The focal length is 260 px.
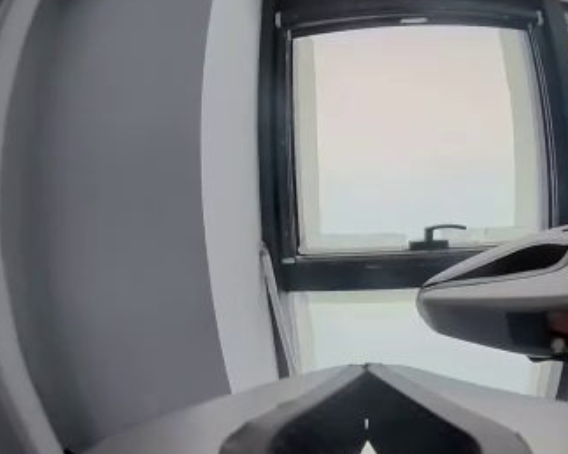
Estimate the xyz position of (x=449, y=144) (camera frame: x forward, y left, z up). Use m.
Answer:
(0.659, -0.478, 0.252)

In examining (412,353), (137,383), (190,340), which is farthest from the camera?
(412,353)

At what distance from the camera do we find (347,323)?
2.576ft

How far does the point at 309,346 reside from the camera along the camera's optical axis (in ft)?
2.750

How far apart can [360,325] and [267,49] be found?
88.9cm

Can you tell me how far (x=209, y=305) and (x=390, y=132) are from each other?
66.3 centimetres

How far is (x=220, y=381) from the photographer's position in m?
0.528

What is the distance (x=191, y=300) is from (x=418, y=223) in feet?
2.058

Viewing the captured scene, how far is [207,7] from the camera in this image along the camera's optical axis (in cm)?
49.3

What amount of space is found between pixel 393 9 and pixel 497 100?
42.7cm

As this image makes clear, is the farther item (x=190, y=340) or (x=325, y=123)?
(x=325, y=123)

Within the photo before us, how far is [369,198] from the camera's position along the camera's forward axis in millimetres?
758

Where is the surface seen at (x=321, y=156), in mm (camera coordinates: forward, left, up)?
(796, -110, 217)

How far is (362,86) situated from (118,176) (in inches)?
27.67

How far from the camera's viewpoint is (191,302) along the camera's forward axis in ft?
1.752

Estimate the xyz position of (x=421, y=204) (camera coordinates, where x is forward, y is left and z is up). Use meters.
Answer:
(0.704, -0.401, 0.069)

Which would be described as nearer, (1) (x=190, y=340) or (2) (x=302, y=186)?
(1) (x=190, y=340)

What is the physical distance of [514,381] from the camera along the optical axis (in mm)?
609

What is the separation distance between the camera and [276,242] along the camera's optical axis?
749mm

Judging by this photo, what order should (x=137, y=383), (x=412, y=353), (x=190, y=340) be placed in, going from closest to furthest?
(x=190, y=340), (x=137, y=383), (x=412, y=353)

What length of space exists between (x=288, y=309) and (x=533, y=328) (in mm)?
763

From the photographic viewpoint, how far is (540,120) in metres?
0.519
